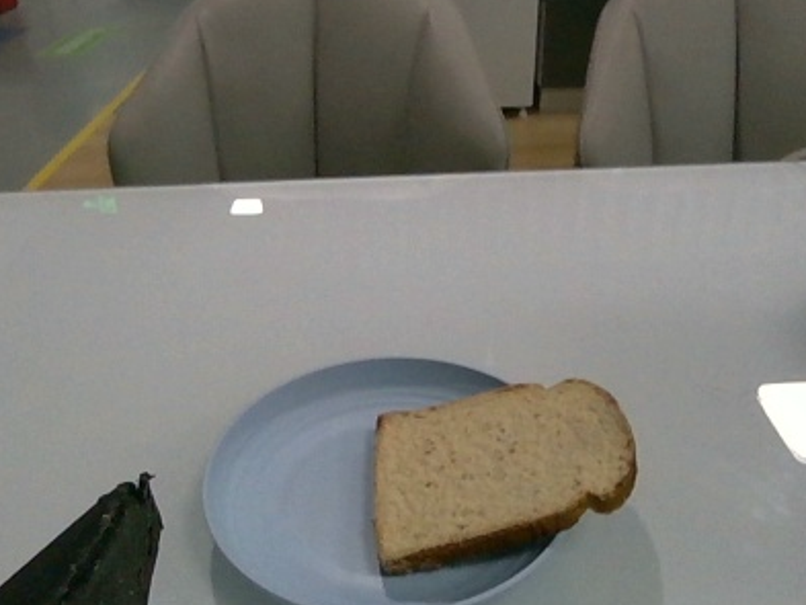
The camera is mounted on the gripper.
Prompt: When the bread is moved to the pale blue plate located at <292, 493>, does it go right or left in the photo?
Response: left

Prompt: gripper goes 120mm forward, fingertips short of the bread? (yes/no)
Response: yes

